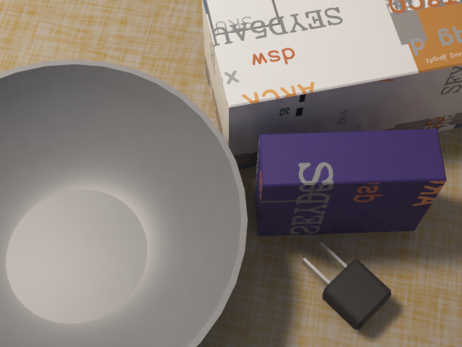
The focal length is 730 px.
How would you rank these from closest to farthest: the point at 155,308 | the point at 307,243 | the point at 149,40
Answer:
1. the point at 155,308
2. the point at 307,243
3. the point at 149,40

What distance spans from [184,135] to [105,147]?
0.165 feet

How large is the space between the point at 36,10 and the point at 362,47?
0.215 meters

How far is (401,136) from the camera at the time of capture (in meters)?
0.346

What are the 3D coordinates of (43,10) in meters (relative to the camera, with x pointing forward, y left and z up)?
(0.459, 0.118, 0.102)

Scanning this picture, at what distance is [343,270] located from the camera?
1.220 ft

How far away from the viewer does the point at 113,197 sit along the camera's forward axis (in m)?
0.400

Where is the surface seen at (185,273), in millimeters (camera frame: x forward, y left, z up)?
(371, 23, -51)

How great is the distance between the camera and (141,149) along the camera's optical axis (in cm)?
39.7

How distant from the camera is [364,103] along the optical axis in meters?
0.371

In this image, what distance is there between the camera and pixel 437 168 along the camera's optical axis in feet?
1.111

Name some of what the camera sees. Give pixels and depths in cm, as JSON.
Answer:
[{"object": "box", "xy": [346, 181], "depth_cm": 33.6}]

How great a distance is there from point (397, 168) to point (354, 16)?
8.3cm

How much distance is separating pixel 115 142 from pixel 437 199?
18.0cm

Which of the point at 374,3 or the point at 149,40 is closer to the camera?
the point at 374,3

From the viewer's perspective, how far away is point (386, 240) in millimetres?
394

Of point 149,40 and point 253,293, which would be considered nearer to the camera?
point 253,293

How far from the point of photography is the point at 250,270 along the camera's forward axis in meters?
0.387
